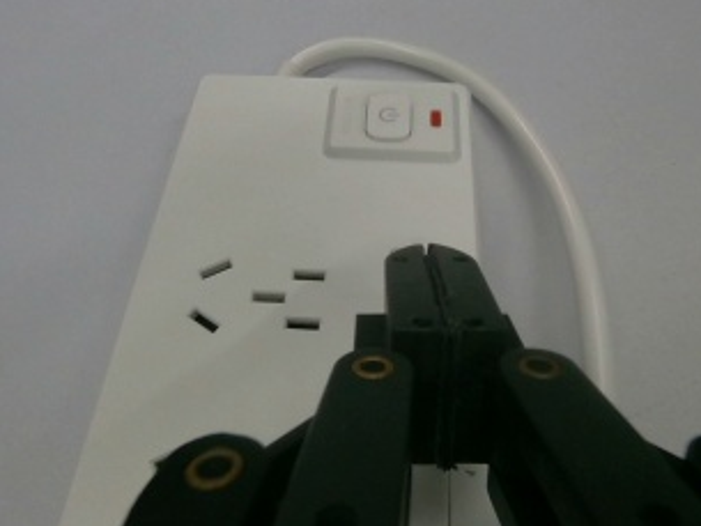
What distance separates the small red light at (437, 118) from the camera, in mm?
I'd say 146 mm.

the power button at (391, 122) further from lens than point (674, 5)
no

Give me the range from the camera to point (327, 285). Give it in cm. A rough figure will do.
Roughly 12 cm from the viewpoint.

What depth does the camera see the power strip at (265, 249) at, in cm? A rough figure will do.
Looks like 13 cm.

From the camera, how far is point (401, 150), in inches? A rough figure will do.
6 in or so.

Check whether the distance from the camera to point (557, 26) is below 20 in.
yes

